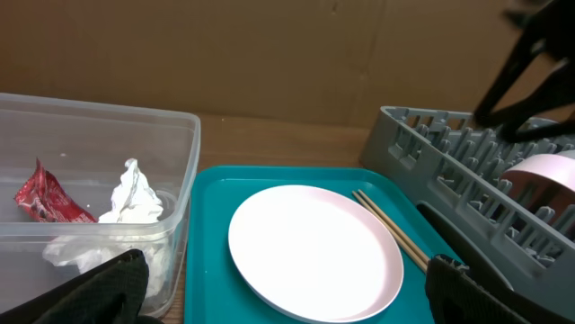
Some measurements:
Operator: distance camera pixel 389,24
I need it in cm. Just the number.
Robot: 56.5
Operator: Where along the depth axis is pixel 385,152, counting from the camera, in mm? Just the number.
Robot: 478
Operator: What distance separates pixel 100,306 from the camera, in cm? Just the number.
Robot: 7.2
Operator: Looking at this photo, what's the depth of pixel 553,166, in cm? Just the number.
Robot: 36.8
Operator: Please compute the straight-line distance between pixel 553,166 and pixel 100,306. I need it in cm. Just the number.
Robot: 48.7
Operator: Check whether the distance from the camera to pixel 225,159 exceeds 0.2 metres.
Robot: yes
